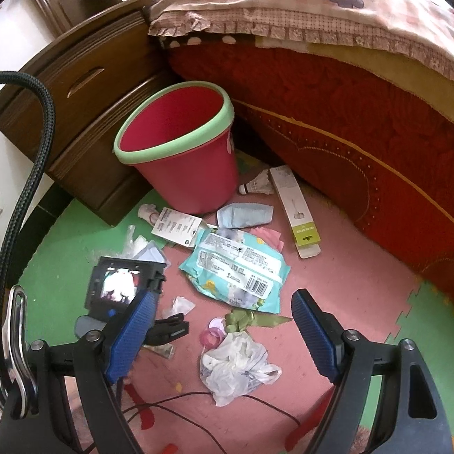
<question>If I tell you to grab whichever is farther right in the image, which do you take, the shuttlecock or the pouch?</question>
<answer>The shuttlecock</answer>
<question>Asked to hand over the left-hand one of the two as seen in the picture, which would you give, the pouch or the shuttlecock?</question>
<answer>The pouch</answer>
